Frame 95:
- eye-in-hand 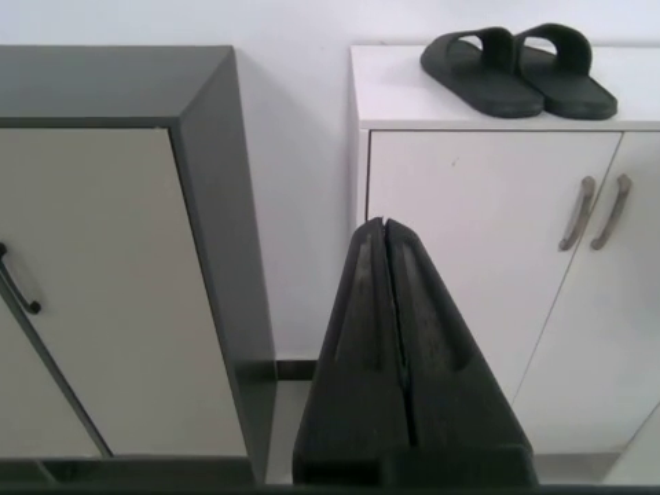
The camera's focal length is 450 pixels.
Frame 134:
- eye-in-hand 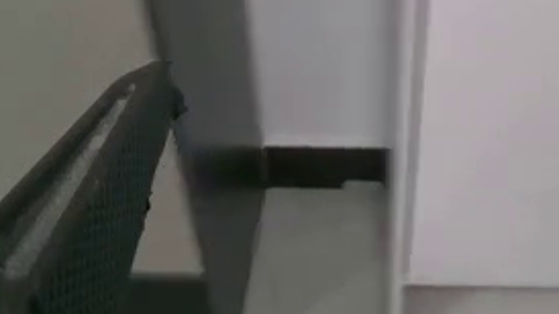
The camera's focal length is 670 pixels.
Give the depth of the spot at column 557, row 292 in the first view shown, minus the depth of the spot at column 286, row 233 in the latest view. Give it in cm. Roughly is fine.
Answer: -24 centimetres.
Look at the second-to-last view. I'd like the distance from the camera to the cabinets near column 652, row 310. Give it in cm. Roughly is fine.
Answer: 49 centimetres.
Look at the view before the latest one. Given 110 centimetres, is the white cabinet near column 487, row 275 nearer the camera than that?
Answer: Yes.
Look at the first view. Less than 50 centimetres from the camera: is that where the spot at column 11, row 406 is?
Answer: No.
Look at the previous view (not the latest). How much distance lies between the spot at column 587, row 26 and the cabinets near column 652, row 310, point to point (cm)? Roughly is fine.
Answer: 34 centimetres.
